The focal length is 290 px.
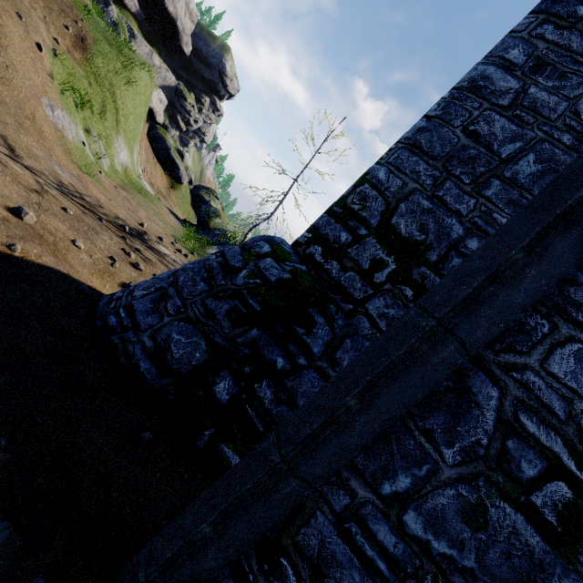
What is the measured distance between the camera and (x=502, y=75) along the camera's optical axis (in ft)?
15.3

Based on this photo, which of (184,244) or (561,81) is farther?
(184,244)

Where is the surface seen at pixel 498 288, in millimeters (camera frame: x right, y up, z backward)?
(1243, 19, -1749)

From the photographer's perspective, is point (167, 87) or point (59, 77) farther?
point (167, 87)

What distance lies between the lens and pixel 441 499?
71.7 inches

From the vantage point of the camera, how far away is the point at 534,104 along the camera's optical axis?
444 cm

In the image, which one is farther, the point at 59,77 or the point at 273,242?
the point at 59,77

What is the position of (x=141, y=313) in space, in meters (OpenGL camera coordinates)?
(-2.21, -0.33, -4.29)

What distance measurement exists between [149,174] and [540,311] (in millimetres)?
36892

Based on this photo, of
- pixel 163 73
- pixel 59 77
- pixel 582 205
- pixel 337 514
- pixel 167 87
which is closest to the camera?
pixel 582 205

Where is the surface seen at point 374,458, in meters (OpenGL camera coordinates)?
(0.57, -1.14, -1.98)

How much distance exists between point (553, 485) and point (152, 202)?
23287 millimetres

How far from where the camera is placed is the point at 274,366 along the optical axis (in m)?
4.20

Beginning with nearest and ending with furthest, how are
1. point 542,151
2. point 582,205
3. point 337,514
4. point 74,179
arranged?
point 582,205 → point 337,514 → point 542,151 → point 74,179

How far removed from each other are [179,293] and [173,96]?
8288 cm

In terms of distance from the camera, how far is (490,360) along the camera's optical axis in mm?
1887

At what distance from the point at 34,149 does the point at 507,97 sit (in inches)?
453

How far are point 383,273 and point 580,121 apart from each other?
350 centimetres

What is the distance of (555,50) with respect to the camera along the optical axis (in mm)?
4496

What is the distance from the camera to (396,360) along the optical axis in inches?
72.6

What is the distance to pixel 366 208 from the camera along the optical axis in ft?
16.2

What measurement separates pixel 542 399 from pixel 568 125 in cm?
468

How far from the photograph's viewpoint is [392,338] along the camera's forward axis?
6.41 ft
